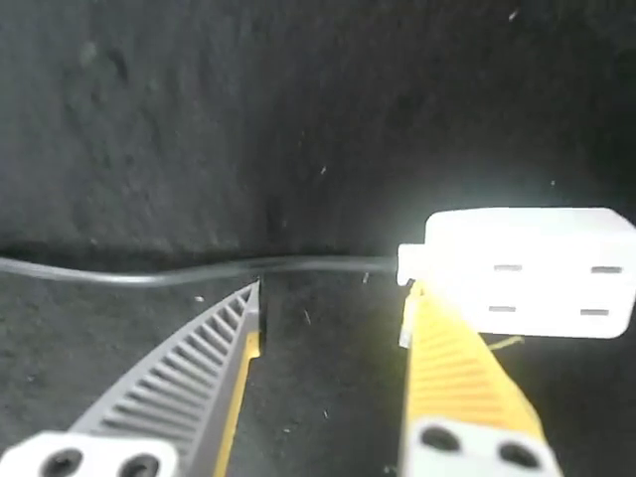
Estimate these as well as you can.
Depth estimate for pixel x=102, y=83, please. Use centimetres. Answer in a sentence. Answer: From the viewpoint of this photo, pixel x=102, y=83 is 10.9 centimetres away.
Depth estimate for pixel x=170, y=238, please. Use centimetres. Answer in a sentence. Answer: From the viewpoint of this photo, pixel x=170, y=238 is 12.4 centimetres away.
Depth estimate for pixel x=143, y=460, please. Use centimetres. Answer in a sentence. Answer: From the viewpoint of this photo, pixel x=143, y=460 is 6.8 centimetres away.
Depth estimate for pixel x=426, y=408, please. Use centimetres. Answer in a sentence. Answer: From the viewpoint of this photo, pixel x=426, y=408 is 7.8 centimetres away.
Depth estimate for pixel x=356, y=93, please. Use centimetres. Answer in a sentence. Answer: From the viewpoint of this photo, pixel x=356, y=93 is 11.1 centimetres away.
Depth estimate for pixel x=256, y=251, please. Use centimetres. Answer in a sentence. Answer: From the viewpoint of this photo, pixel x=256, y=251 is 12.7 centimetres away.
